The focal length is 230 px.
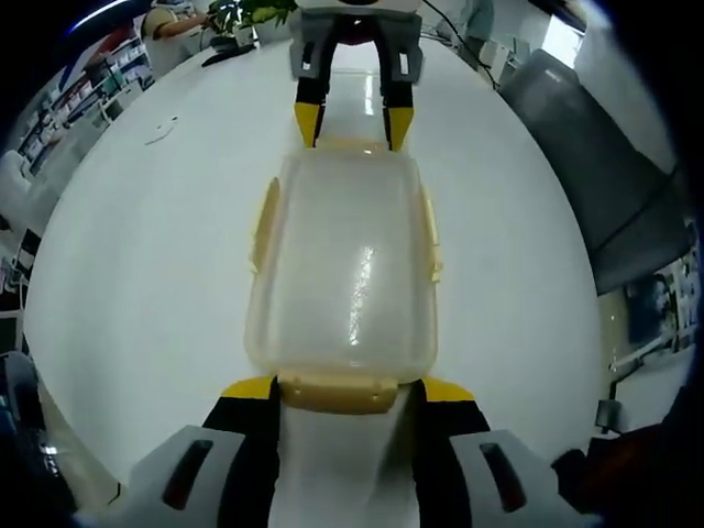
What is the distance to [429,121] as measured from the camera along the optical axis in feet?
0.704

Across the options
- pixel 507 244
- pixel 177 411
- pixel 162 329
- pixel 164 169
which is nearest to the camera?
pixel 177 411

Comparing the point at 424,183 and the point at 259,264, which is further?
the point at 424,183

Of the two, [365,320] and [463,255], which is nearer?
[365,320]

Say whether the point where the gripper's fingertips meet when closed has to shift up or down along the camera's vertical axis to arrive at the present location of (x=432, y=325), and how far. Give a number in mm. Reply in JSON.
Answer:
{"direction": "up", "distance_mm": 19}

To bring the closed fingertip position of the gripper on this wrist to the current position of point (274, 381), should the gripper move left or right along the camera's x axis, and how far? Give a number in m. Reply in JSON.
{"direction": "left", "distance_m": 0.035}

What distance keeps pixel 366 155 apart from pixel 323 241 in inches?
3.45

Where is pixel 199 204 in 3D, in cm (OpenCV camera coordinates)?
(-13.2, -6.0, 16.9)

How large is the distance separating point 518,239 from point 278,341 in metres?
0.201

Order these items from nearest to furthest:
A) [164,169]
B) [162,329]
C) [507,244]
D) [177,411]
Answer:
1. [177,411]
2. [162,329]
3. [507,244]
4. [164,169]

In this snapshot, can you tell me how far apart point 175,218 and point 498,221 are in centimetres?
28.5

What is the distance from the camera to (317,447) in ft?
0.354

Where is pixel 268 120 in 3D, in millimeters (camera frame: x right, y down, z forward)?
(-91, -172, 213)

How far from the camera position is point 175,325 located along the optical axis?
5.18 inches

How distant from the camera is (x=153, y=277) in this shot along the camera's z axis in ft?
0.473

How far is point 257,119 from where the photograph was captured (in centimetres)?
21.5

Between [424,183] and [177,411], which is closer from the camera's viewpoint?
[177,411]

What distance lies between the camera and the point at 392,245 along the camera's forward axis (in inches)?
5.85

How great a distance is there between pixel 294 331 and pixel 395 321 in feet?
0.193

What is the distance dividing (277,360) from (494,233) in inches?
7.19

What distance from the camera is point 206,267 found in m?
0.148

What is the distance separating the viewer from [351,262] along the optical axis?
5.68 inches

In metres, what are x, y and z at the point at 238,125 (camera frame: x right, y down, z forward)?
(-0.130, -0.172, 0.212)

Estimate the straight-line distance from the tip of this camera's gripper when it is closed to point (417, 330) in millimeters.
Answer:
46

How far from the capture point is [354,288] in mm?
139

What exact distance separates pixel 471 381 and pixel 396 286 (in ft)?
0.262

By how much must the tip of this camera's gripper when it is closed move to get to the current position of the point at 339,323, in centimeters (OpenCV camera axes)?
(-0.3, -2.1, 0.7)
